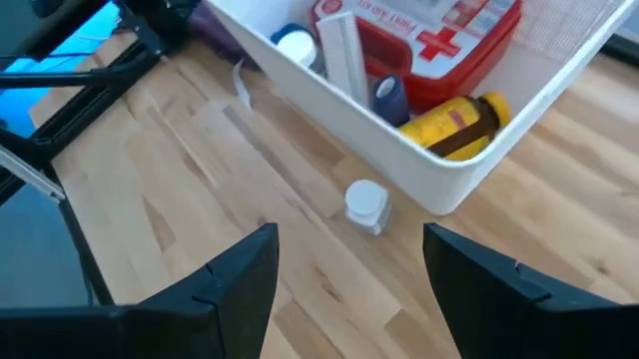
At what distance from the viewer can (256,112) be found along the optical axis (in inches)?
21.42

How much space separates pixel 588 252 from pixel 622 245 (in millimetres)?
32

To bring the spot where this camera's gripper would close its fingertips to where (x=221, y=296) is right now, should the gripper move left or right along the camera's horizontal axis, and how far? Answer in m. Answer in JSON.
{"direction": "left", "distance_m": 0.030}

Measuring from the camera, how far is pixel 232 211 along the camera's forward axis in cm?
48.9

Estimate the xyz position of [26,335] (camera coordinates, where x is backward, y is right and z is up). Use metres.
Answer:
(-0.036, -0.033, -0.017)

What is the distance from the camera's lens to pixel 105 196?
0.575m

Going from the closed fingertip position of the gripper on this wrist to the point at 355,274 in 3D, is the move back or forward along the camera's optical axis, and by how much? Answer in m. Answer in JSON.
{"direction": "forward", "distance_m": 0.297}

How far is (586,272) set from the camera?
33.9 centimetres

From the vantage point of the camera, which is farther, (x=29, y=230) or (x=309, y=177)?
(x=29, y=230)

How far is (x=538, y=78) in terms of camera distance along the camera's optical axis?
16.52 inches

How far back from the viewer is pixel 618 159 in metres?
0.366

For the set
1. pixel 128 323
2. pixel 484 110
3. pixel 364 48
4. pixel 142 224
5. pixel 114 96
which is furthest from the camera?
pixel 114 96

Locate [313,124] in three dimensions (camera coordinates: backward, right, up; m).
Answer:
(-0.503, -0.016, 0.091)

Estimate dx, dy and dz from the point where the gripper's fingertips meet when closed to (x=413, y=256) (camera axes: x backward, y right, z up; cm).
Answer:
(-28.5, 9.9, -7.2)

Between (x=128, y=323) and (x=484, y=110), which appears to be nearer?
(x=128, y=323)

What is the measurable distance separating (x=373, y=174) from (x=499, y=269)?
37.8 centimetres

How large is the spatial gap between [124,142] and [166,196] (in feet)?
0.568

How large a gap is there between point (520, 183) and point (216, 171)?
43.4cm

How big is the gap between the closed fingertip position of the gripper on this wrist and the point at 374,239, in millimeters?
315

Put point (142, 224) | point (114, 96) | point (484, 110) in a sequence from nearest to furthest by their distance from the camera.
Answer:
point (484, 110)
point (142, 224)
point (114, 96)

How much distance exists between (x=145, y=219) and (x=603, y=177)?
63.8 cm

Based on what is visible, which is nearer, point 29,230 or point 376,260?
point 376,260

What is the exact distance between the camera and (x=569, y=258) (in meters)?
0.348

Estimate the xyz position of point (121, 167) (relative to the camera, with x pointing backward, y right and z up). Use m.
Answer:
(-0.589, -0.371, 0.029)

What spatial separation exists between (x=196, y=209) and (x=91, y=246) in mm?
207

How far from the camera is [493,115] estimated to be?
371 millimetres

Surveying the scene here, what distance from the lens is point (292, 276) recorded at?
0.428 meters
